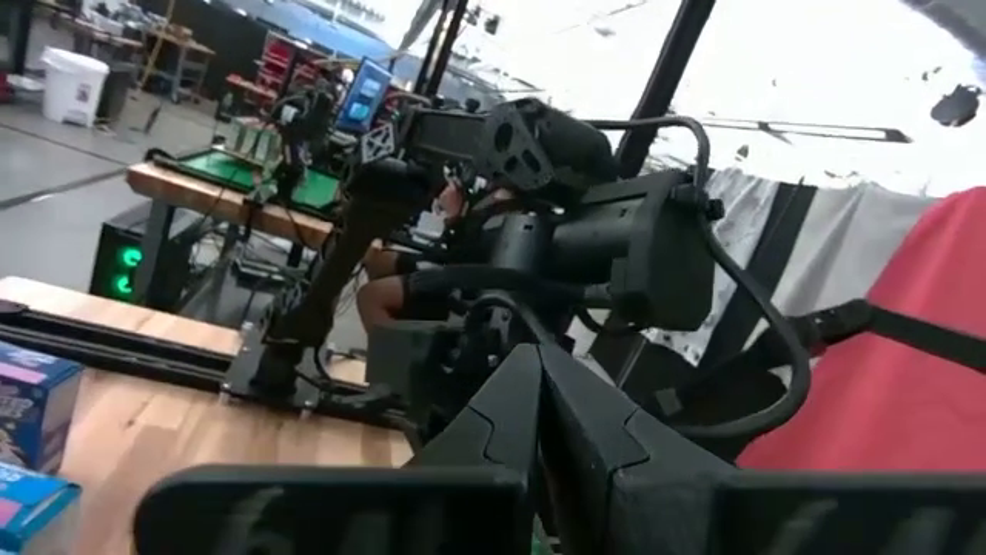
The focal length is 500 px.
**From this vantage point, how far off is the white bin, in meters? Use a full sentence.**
The white bin sits 4.3m from the camera.

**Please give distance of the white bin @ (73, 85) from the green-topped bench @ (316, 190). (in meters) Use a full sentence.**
Measured point to point, the white bin and the green-topped bench are 4.0m apart.

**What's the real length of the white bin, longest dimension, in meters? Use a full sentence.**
Lengthwise, the white bin comes in at around 0.6m.

